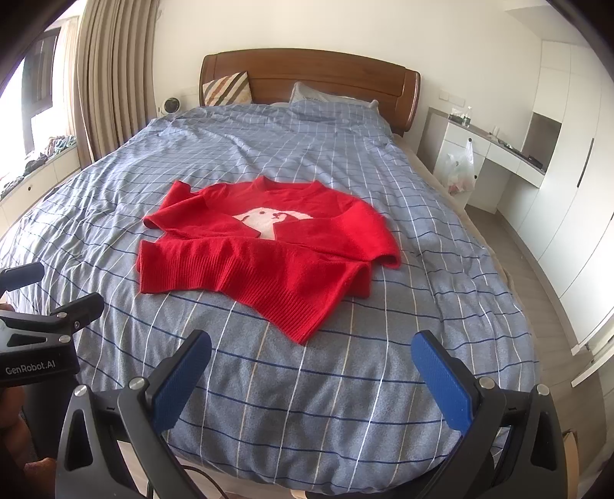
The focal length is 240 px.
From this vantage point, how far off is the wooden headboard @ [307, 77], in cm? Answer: 139.0 centimeters
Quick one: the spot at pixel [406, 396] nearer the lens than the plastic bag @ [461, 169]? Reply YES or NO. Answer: YES
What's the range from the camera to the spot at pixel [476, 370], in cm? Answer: 23.2 centimeters
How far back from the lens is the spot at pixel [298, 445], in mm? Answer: 211 millimeters
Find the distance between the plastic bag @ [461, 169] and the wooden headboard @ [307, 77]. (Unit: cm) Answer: 134.1 centimeters
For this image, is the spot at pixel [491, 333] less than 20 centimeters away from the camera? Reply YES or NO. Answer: NO
